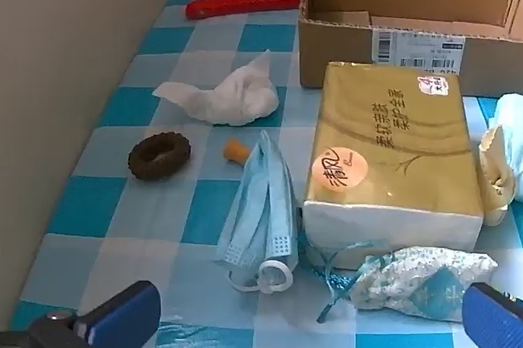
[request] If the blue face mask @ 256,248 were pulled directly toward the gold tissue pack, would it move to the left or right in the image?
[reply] Right
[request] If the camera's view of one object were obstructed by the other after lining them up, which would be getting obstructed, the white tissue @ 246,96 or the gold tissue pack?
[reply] The white tissue
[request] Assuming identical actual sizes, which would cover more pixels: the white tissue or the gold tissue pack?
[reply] The gold tissue pack
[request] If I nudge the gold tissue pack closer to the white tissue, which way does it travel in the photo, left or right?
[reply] Left
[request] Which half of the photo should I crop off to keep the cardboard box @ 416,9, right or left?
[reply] Left
